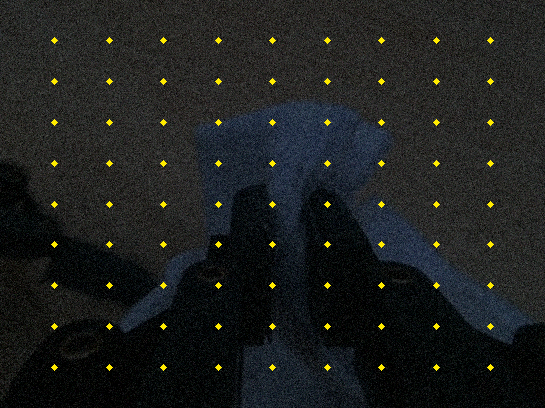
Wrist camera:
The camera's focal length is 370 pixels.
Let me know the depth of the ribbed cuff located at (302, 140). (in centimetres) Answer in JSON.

{"answer_cm": 11.8}

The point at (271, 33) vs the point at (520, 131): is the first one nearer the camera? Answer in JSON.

{"answer": false}

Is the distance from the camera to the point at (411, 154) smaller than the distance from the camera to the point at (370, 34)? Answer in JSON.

{"answer": true}

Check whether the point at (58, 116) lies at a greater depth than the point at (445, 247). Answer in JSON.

{"answer": true}

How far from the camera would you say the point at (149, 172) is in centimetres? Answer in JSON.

{"answer_cm": 19.8}

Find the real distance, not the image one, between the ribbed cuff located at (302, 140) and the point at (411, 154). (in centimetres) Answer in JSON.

{"answer_cm": 11.1}

